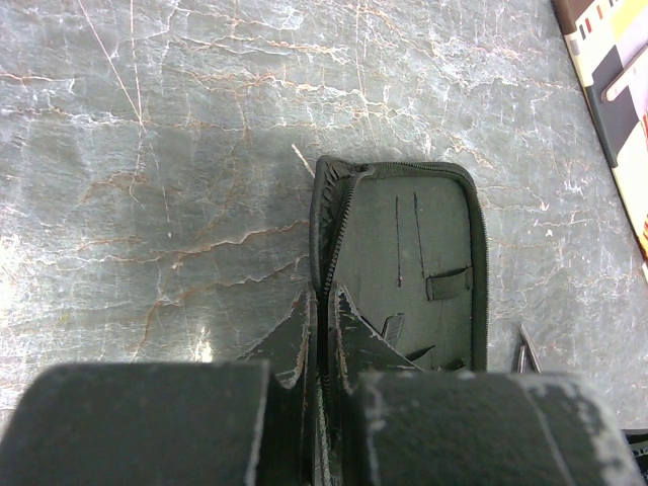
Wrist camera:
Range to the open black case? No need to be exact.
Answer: Around 25 cm.
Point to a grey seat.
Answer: There isn't a grey seat in this view.
